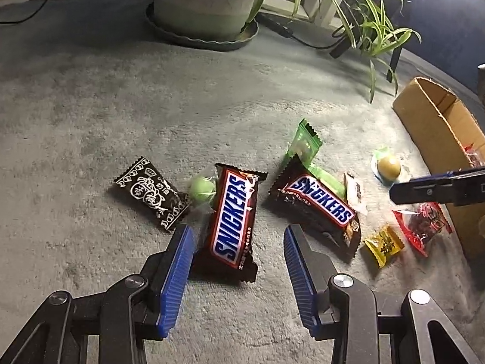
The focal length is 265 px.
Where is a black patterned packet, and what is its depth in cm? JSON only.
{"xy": [151, 193], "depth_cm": 16.1}
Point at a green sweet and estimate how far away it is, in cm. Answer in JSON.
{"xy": [201, 189], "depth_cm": 16.5}
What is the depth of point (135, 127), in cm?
19.8
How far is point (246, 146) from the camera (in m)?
0.220
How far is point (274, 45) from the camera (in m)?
0.343
